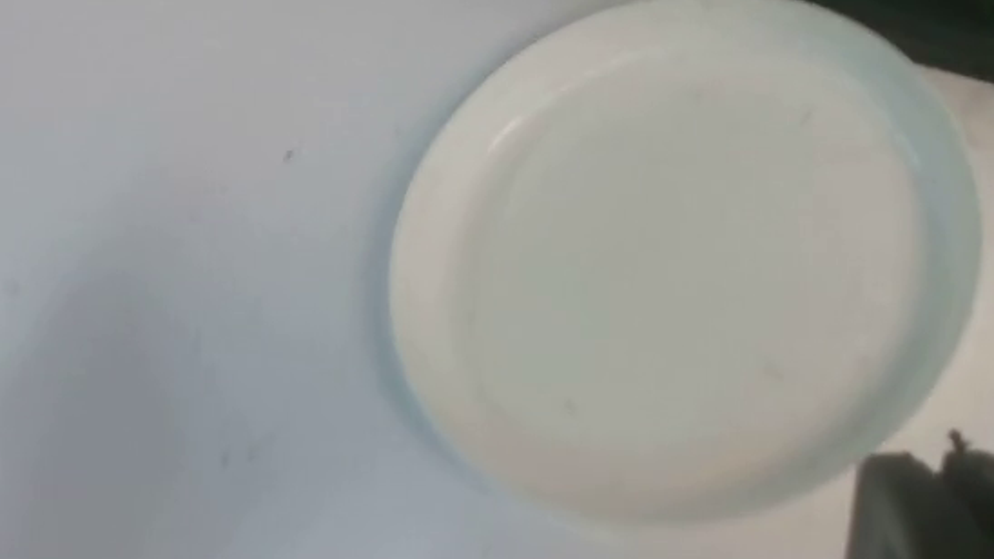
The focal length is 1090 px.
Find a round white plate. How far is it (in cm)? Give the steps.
Position in the image: (686, 264)
Edges: (398, 347), (967, 168)
Size in the image = sqrt((967 - 398)^2 + (347 - 168)^2) = 596 px
Physical size ≈ 19.2 cm
Distance from the camera = focal length * physical size / size in the image = 1090 * 19.2 / 596 = 35.1 cm
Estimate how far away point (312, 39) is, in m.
0.463
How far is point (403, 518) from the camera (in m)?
0.365
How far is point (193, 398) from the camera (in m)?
0.413
